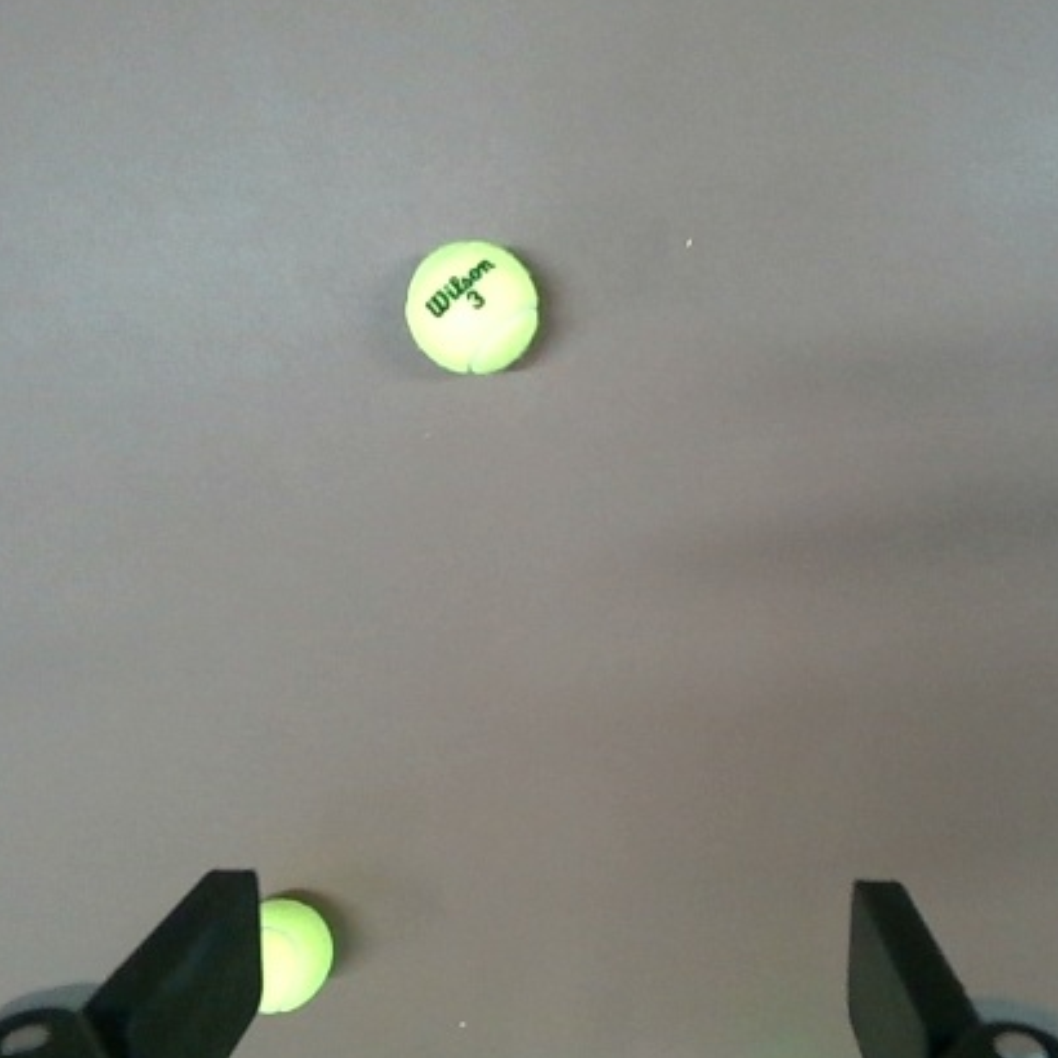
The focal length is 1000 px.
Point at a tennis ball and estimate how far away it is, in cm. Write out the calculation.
Pixel: (470, 300)
Edges: (406, 307), (538, 307)
Apparent size = 538 - 406 = 132 px
Physical size ≈ 6.7 cm
Distance = focal length · physical size / apparent size = 1000 · 6.7 / 132 = 50.8 cm
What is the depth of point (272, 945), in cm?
60.8
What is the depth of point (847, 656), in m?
0.617
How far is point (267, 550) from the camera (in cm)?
59.5
